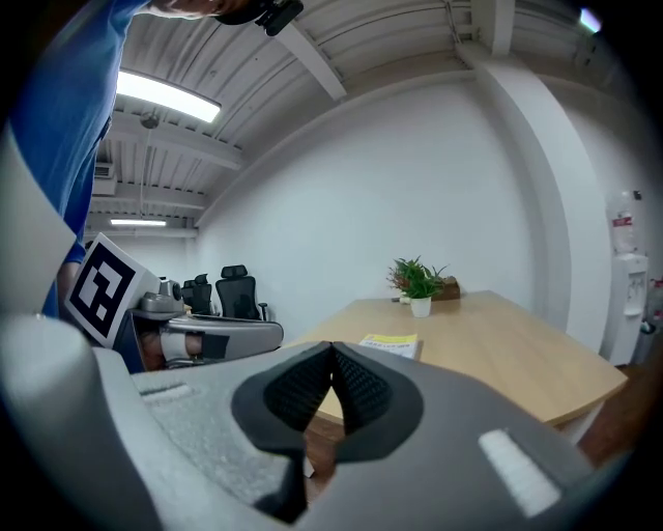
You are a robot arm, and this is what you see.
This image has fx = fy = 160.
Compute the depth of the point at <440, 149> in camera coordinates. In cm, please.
Looks like 88.7 centimeters.
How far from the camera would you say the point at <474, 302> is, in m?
0.664 meters.
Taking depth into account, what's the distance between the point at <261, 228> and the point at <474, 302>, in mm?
2195 millimeters
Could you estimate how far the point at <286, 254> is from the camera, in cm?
Somewhere near 166.4 centimeters.
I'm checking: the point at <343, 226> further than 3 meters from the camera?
no
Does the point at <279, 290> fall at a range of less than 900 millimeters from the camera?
no
